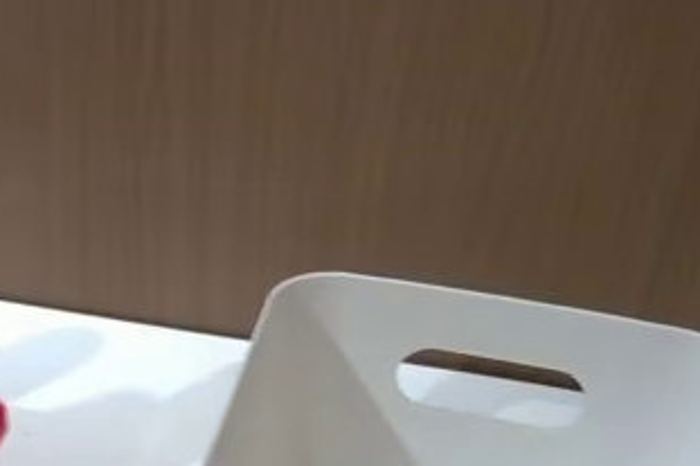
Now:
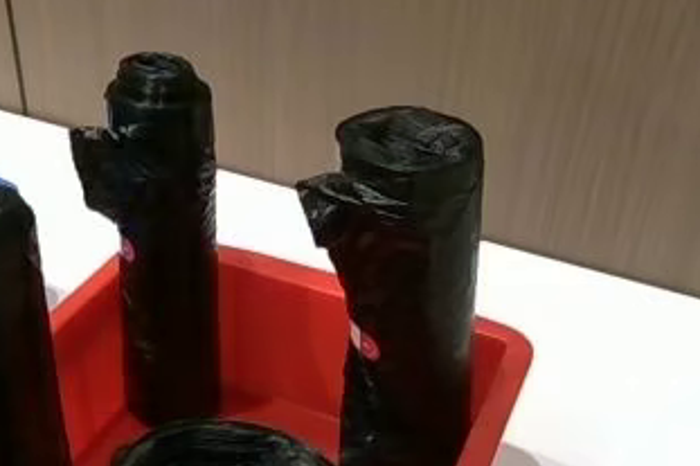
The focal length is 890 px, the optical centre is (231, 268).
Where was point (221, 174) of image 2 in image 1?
out of view
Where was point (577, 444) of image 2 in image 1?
out of view
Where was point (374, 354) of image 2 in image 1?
out of view
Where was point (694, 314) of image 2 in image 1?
[210, 350]
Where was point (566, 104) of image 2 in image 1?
[72, 174]
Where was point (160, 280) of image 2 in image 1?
out of view
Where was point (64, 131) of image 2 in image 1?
out of view
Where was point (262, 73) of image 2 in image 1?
out of view
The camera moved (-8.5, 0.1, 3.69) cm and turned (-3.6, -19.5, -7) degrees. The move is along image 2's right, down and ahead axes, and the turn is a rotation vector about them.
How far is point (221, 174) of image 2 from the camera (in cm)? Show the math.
Match in image 1: out of view, so can't triangulate
Depth by eye ~ 60.8 cm
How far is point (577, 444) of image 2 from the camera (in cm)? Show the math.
Match in image 1: out of view, so can't triangulate
Depth by eye ~ 39.0 cm
